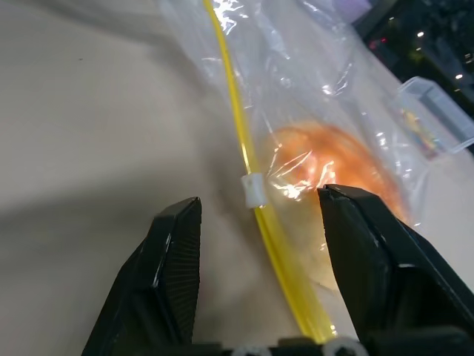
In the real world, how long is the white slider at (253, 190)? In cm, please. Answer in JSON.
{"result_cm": 1.4}
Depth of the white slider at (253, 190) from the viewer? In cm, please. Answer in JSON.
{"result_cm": 12.0}
